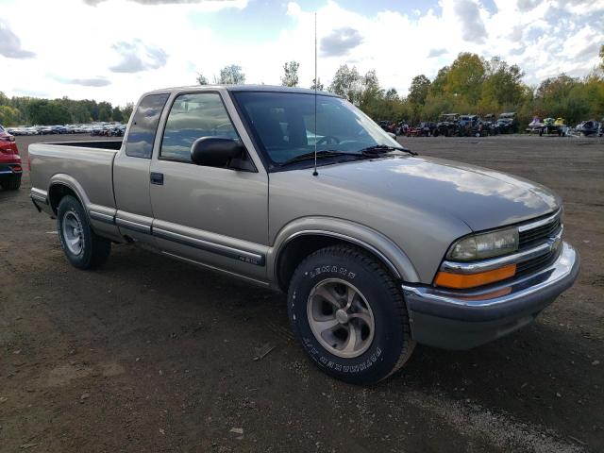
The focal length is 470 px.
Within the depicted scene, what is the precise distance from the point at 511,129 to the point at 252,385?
48597 millimetres

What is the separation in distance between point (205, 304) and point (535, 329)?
272 centimetres

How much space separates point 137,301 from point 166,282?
1.65ft

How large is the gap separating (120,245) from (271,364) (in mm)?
3659

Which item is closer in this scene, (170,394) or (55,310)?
(170,394)

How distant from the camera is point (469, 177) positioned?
3061mm

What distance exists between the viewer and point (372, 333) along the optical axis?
2.71 meters

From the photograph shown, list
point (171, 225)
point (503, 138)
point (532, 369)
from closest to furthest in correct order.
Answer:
point (532, 369), point (171, 225), point (503, 138)

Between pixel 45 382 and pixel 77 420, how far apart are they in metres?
0.54

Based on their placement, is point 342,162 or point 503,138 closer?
point 342,162

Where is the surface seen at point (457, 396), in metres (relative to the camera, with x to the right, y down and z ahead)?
(0.93, 1.02, 2.80)

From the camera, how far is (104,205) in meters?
4.52

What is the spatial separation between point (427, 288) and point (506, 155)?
17938 mm

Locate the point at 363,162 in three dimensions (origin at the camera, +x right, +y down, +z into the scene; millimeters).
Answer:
(434, -448, 3291)

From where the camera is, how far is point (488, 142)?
29.5 m

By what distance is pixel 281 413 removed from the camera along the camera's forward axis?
265cm

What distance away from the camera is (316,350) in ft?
9.85

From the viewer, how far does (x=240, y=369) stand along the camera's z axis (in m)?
3.12

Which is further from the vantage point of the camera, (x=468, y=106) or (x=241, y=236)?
(x=468, y=106)

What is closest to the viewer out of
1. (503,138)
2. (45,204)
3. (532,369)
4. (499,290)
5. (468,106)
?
(499,290)

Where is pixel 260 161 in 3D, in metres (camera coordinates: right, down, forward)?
(-0.28, -0.44, 3.18)

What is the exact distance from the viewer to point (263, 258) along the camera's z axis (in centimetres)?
320

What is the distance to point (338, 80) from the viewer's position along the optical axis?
232 feet
